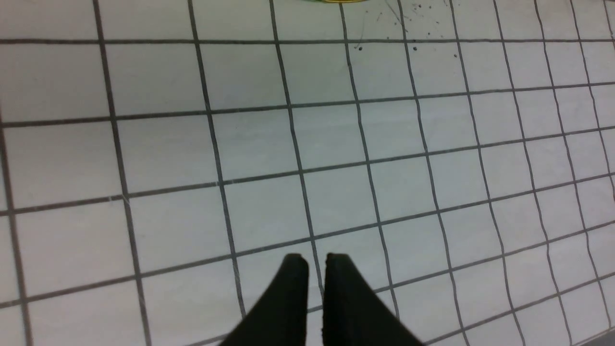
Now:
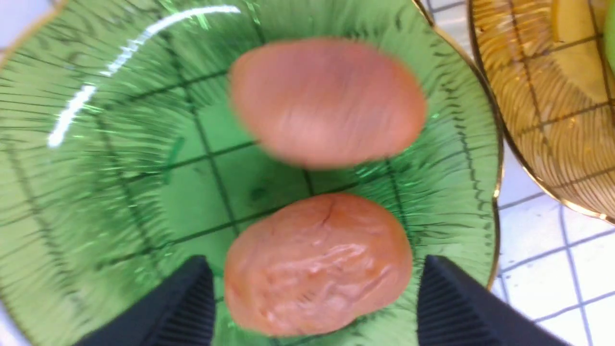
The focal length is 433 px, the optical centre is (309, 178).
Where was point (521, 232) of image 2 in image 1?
out of view
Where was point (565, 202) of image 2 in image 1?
out of view
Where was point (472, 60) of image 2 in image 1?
out of view
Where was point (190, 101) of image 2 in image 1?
out of view
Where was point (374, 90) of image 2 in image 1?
out of view
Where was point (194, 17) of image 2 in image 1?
out of view
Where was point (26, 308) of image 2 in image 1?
out of view
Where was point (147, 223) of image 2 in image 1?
out of view
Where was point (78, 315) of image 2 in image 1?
out of view
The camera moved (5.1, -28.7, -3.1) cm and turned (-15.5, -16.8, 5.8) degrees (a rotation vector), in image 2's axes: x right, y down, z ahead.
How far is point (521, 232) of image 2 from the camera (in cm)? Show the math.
Match in image 1: out of view, so can't triangulate
Depth by eye ≈ 26.8 cm
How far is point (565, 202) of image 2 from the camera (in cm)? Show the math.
Match in image 1: out of view, so can't triangulate
Depth by eye ≈ 24.3 cm
